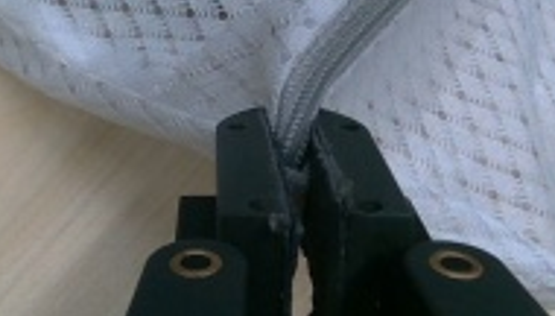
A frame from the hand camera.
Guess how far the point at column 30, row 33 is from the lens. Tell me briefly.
Roughly 15.7 cm.
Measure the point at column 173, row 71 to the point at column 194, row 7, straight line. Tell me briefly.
About 1.8 cm.
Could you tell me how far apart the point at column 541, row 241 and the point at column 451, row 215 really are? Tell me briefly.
Roughly 2.6 cm in a straight line.
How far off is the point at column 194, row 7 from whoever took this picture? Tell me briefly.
Close to 15.8 cm.
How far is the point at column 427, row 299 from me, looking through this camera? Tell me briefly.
Close to 6.8 cm.
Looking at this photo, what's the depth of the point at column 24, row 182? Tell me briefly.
The depth is 14.9 cm.
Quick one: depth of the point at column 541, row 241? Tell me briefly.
It's about 14.5 cm away.
